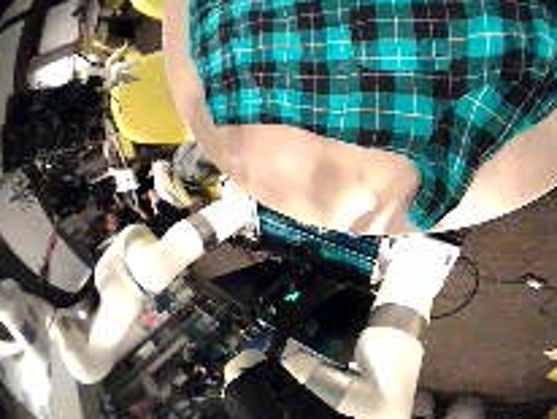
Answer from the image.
Distance of the table at pixel [342, 171] from the lens? Tell me briefly. Close to 28.0 cm.
Distance of the point at [190, 66] from the lens? Tell me briefly. Close to 39.6 cm.
Distance of the point at [409, 198] from the lens? Tell me briefly. Close to 22.8 cm.
Distance of the point at [428, 44] from the lens? Tell me briefly. Close to 13.1 cm.
Distance of the point at [271, 160] from the lens? Tell me briefly. Close to 36.1 cm.
Distance of the point at [444, 193] from the lens? Tell me briefly. Close to 18.2 cm.
Report the depth difference of the point at [471, 341] with respect to the point at [496, 274]. Answer in a sentence. It's 24.0 cm farther away.
Determine the distance from the point at [271, 160] to the table at pixel [342, 171]. Answer in a sentence. I'd say 13.5 cm.
